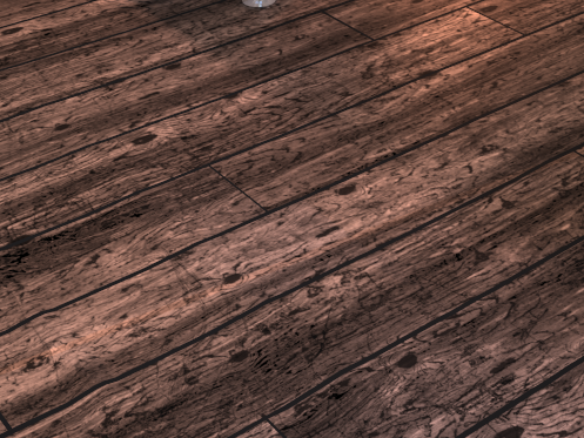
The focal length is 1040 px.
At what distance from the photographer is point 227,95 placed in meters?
2.32

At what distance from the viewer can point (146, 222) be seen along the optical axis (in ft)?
6.44

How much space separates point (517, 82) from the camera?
2.32 meters

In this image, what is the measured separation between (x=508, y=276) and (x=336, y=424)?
0.44 metres

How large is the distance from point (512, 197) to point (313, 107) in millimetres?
518

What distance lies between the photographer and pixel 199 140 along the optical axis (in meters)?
2.18

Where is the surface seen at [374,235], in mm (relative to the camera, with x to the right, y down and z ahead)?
(151, 30, 1902)

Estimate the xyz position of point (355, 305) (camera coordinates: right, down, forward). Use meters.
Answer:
(0.11, 0.15, 1.76)

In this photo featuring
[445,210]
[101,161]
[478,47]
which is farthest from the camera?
[478,47]

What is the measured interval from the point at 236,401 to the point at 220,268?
31 cm

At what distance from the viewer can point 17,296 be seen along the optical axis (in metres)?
1.82

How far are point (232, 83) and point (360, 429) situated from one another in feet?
3.42

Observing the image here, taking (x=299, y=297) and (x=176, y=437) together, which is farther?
(x=299, y=297)

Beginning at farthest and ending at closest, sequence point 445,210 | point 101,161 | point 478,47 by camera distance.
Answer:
point 478,47
point 101,161
point 445,210

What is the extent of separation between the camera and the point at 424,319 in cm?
172

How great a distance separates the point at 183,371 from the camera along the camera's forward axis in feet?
5.45

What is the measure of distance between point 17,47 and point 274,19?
2.05 ft

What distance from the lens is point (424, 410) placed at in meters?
1.57

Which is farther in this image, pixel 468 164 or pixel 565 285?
pixel 468 164

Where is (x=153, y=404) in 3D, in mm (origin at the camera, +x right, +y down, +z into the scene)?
(-209, 281, 1614)

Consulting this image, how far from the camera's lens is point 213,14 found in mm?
2643

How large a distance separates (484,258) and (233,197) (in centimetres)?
50

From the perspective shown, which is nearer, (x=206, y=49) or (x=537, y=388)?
(x=537, y=388)
